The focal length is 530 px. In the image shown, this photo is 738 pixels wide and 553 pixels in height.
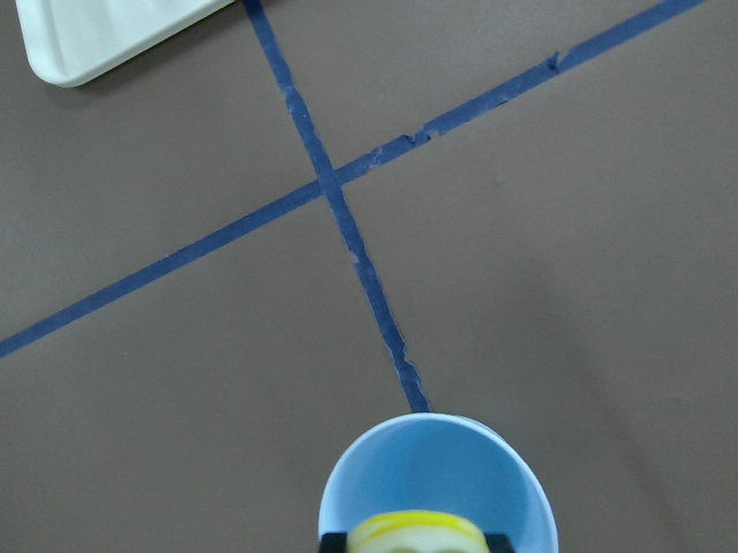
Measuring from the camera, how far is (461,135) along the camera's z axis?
0.275m

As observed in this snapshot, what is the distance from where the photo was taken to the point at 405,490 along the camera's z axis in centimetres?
24.8

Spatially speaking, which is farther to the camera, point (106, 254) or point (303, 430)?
point (106, 254)

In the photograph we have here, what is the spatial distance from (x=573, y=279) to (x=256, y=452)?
0.183m

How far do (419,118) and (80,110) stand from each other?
22.3 centimetres

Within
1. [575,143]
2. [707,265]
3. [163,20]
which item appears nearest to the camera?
[707,265]

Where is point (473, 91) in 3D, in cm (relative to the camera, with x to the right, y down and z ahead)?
(5.3, -9.5, 27.6)

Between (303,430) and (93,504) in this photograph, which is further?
(93,504)

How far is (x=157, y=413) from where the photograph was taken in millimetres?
300

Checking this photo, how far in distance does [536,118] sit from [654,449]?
164 mm

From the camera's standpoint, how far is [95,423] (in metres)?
0.310

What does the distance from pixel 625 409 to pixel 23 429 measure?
1.106ft

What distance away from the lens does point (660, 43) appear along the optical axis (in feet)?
0.836

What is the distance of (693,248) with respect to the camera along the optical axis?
0.239m

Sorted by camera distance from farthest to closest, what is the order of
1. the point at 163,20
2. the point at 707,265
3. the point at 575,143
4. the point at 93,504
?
1. the point at 163,20
2. the point at 93,504
3. the point at 575,143
4. the point at 707,265

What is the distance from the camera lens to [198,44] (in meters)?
0.326

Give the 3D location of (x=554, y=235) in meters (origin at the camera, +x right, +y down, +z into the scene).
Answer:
(0.088, -0.019, 0.256)

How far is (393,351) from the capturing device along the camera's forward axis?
0.883 feet

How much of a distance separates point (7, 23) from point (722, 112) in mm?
448

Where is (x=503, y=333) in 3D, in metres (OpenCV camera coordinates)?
(0.064, 0.028, 0.256)

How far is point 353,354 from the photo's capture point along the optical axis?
274 millimetres

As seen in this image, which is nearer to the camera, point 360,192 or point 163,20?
point 360,192

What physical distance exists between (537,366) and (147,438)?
216mm
